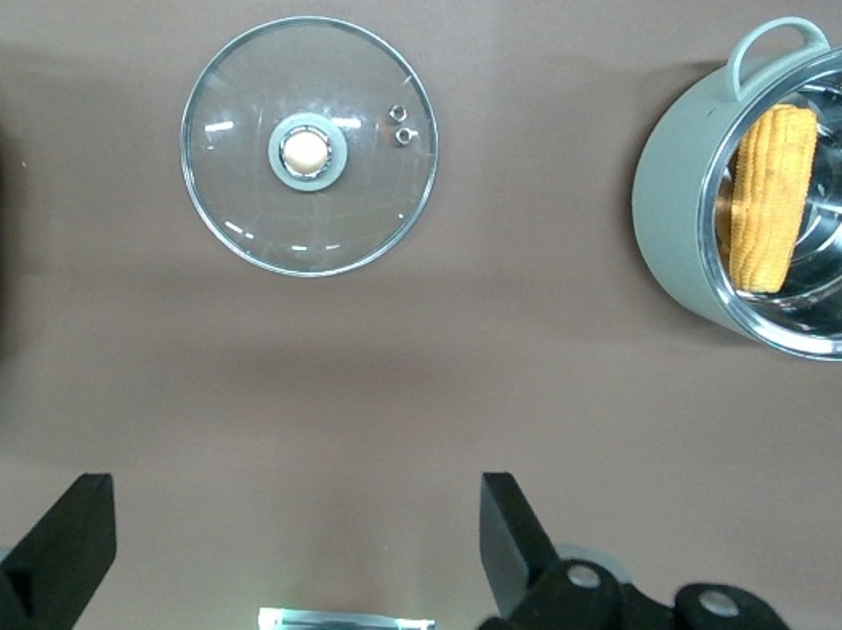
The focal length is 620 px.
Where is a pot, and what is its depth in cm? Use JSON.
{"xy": [684, 177], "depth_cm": 49.4}
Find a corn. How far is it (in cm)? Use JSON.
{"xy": [777, 148], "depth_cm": 49.2}
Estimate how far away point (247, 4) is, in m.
0.561
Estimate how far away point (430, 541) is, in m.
0.656
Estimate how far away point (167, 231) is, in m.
0.600
